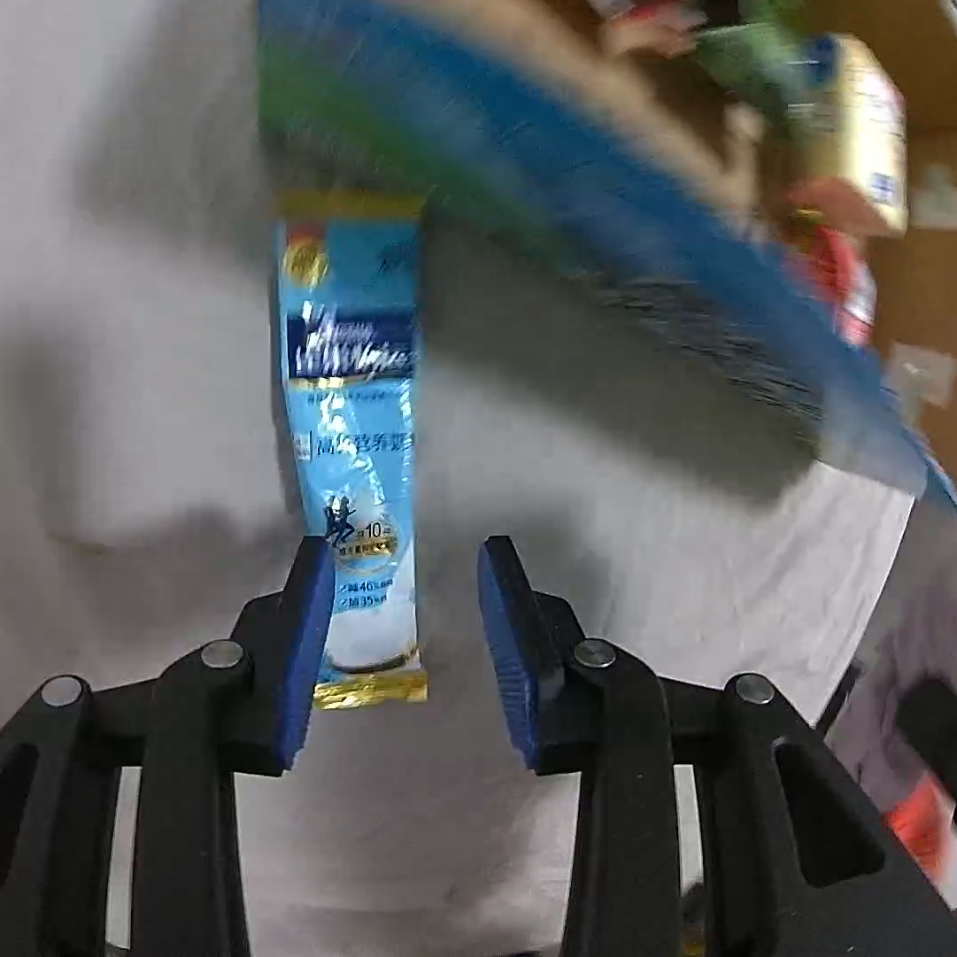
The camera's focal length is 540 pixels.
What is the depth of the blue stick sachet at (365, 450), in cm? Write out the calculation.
True size ≈ 3.4 cm
Edge pixels: (292, 452), (413, 449)
Size in the image = √((413 − 292)² + (452 − 449)²) = 121 px
Distance = focal length × true size / size in the image = 540 × 3.4 / 121 = 15.2 cm
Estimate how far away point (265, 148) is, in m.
0.14
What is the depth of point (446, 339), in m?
0.17
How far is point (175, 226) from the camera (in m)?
0.14
